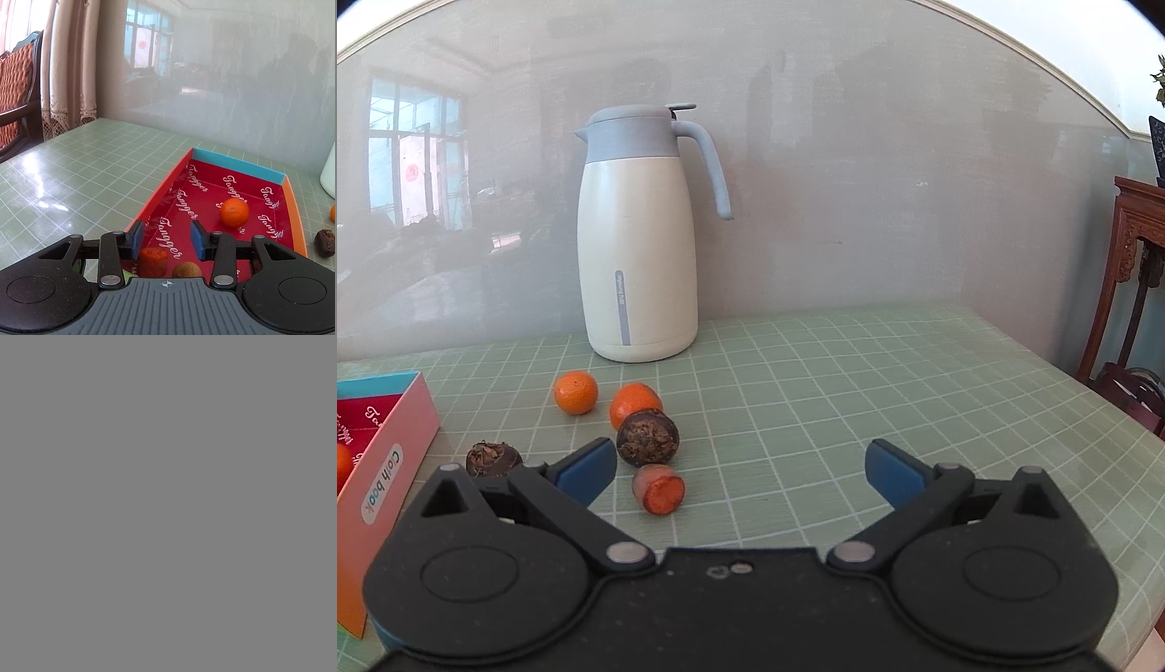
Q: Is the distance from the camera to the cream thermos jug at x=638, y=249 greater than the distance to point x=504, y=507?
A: yes
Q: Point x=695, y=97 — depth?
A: 16 inches
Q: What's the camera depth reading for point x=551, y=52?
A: 13 inches
